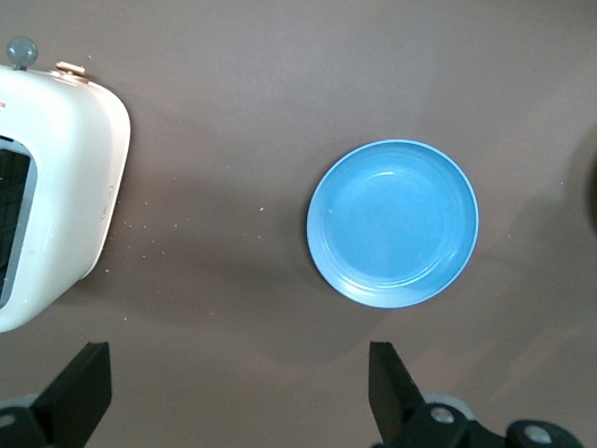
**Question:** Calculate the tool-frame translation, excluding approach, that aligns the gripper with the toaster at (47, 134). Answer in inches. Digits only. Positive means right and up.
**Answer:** (-6.5, 3.4)

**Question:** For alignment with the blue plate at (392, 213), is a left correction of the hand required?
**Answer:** No

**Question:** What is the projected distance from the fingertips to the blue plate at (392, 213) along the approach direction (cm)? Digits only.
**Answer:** 36.1

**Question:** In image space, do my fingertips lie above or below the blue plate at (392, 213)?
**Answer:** Below

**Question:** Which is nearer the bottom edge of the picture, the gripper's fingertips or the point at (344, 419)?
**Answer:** The point at (344, 419)

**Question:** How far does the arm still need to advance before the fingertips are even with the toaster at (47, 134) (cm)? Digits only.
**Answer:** 18.6

